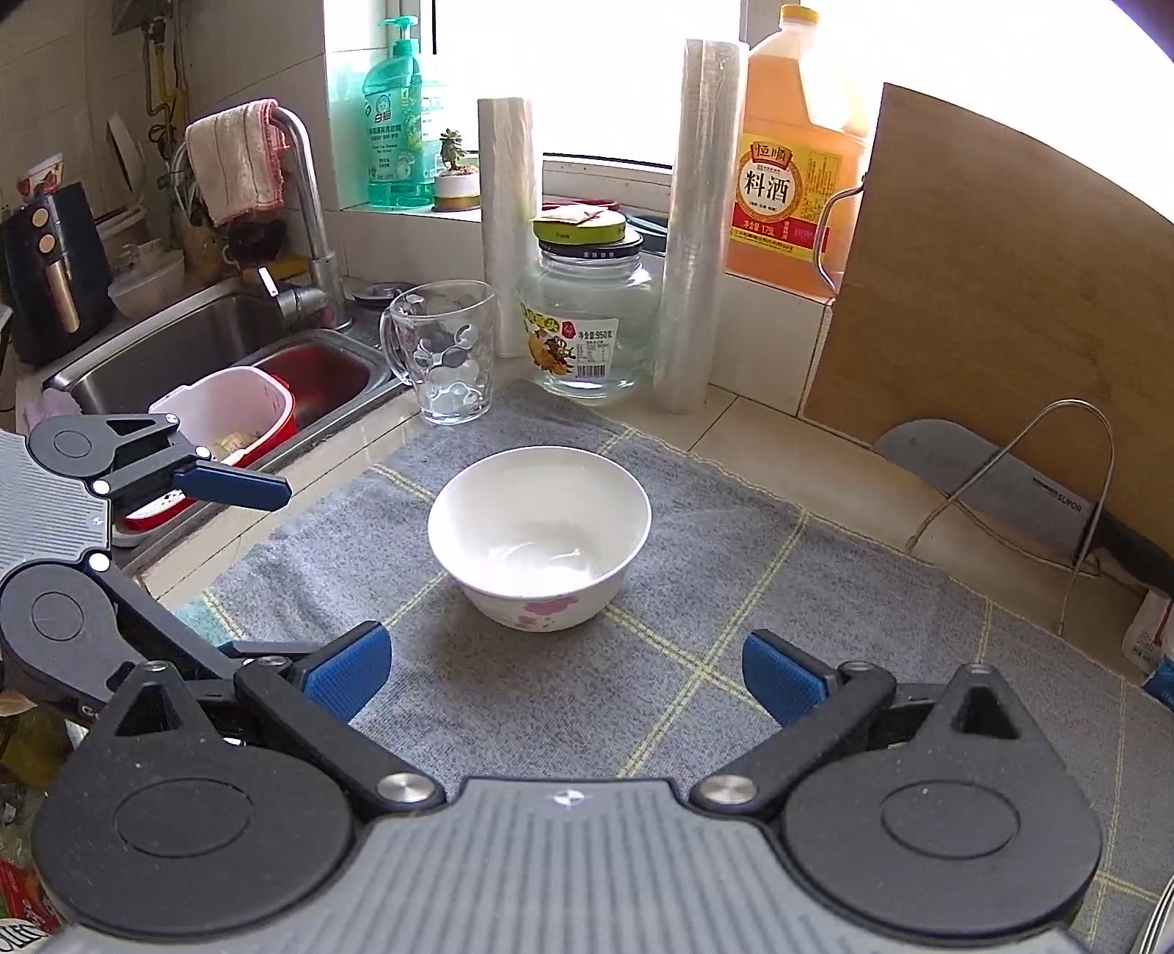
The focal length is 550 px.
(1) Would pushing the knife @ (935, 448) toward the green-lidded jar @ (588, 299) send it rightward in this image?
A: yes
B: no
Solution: B
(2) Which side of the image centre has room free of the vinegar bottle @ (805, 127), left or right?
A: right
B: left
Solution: B
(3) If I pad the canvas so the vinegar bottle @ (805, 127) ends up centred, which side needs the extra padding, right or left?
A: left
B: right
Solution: B
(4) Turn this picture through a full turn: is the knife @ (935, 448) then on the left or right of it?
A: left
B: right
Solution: B
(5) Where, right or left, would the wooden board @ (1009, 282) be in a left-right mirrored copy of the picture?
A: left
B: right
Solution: A
